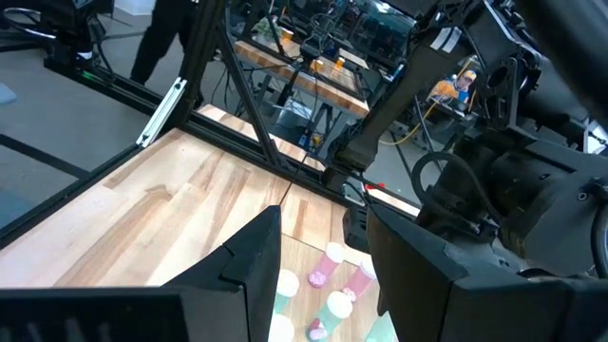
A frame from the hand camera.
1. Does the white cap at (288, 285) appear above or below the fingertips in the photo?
below
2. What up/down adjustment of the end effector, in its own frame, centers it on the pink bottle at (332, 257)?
0.177 m down
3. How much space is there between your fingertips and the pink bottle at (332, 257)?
~0.280 m
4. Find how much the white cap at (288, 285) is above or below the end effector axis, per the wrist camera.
0.158 m down
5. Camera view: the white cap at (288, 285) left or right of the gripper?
left
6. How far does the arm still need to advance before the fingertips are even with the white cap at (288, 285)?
~0.148 m
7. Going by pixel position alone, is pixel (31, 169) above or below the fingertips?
above
